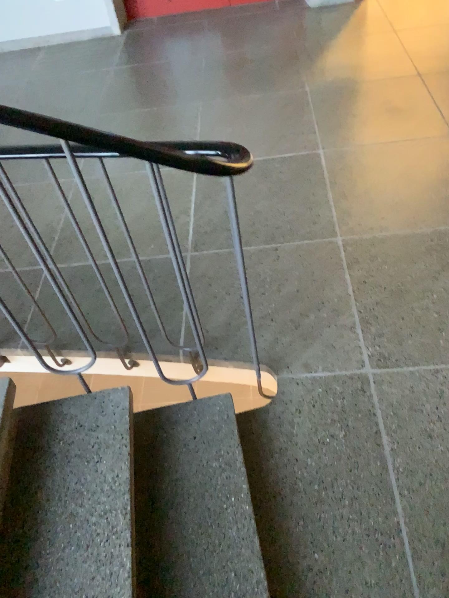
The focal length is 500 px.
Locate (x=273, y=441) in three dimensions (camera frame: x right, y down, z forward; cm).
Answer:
(16, 48, 161)

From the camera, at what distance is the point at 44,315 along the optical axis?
209 cm

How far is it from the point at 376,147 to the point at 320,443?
172 cm

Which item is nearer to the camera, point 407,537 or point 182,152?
point 182,152

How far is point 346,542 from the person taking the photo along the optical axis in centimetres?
138

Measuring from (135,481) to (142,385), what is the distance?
0.57 meters

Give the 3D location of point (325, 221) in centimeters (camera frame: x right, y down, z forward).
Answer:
(47, -33, 230)

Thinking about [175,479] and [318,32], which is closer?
[175,479]

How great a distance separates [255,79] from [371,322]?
2201mm

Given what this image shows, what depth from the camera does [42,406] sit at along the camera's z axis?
143cm

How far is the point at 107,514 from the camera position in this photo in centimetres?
123

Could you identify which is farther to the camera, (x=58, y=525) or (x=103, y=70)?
(x=103, y=70)

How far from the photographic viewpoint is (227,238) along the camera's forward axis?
229cm

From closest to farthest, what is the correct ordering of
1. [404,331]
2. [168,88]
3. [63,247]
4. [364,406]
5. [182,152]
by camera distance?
[182,152] → [364,406] → [404,331] → [63,247] → [168,88]

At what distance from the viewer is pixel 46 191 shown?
103 inches

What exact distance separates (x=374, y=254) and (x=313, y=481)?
1.03 m

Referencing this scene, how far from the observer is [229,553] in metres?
1.27

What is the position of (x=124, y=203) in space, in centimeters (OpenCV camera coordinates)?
(-51, -46, 253)

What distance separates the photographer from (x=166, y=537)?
52.1 inches

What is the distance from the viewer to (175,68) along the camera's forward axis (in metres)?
3.68

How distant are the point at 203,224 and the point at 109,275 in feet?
1.67

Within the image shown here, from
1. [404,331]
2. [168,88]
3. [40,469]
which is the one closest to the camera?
[40,469]

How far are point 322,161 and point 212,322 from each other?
1.18m
